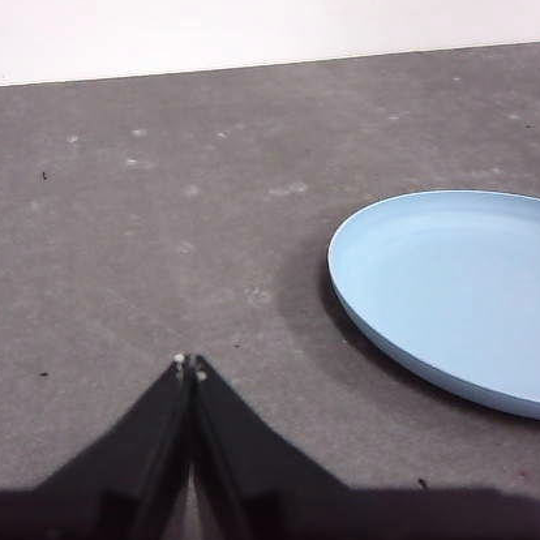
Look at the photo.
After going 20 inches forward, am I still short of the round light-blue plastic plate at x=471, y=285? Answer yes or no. no
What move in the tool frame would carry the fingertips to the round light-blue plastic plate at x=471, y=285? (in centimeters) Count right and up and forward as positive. [+16.5, -6.6, +20.7]
